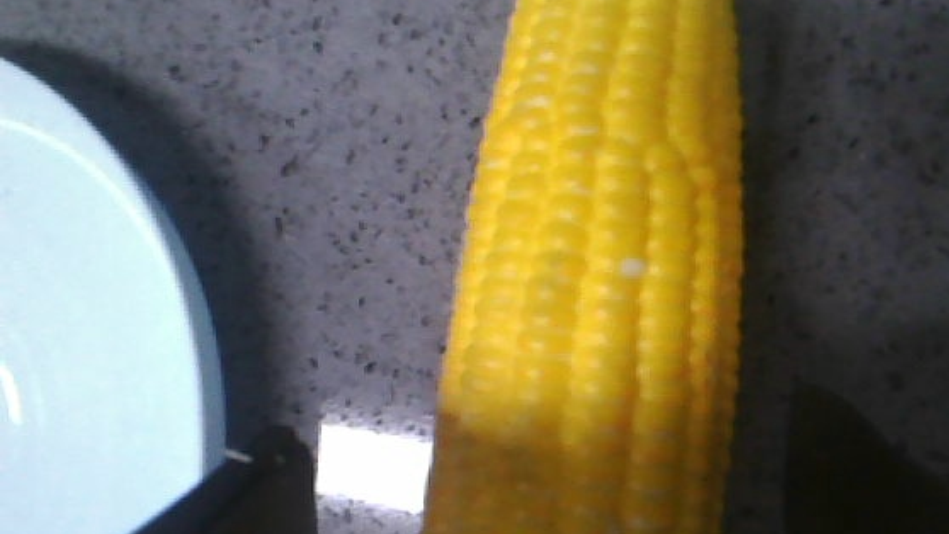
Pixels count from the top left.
Query: What distance along the pointing axis separates the jaws from the plate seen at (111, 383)?
A) 10.7 cm B) 6.5 cm
Result: B
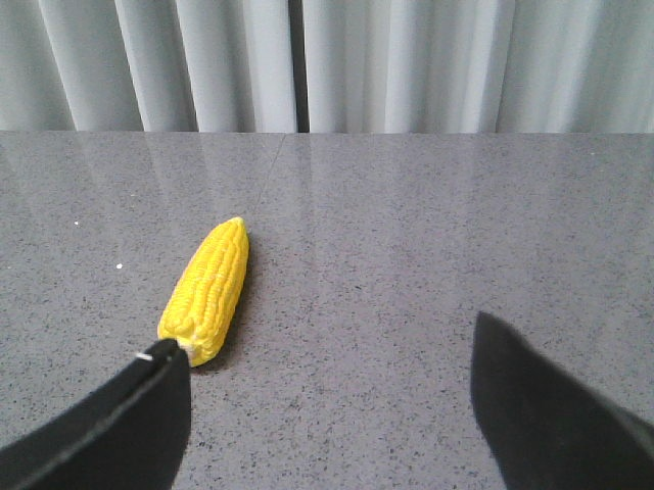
Query: What distance along the pointing axis separates the jaws from the corn?
A) 12.2 cm B) 21.6 cm
Result: B
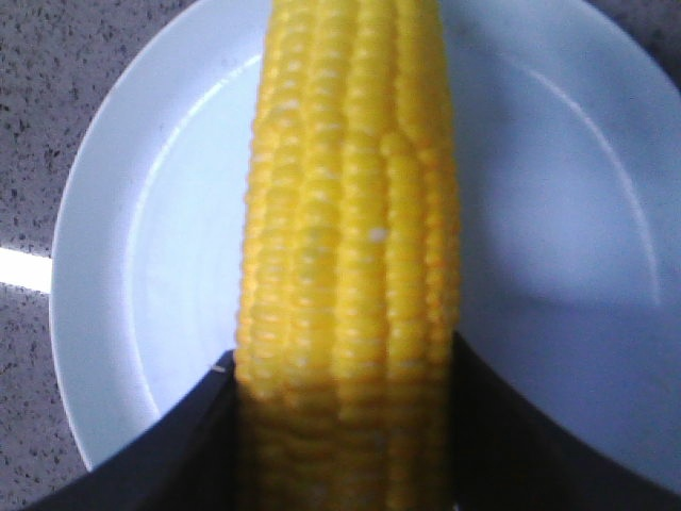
Query: What distance along the pointing axis separates the jaws from the plate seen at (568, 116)?
A) 3.5 cm B) 6.9 cm
Result: A
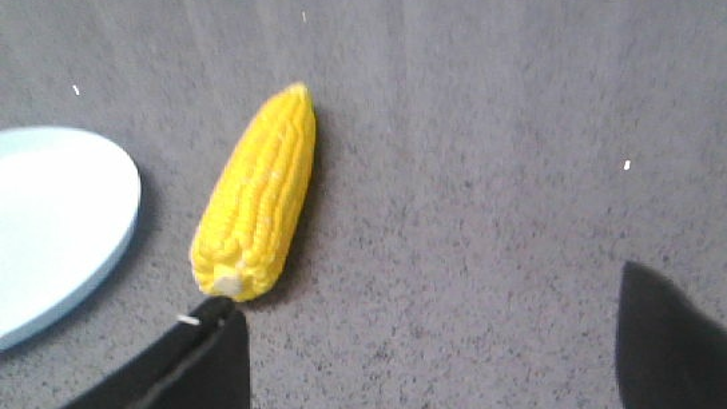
Query: What distance along the pointing axis separates the jaws from the plate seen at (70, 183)?
A) 29.9 cm B) 16.7 cm
Result: A
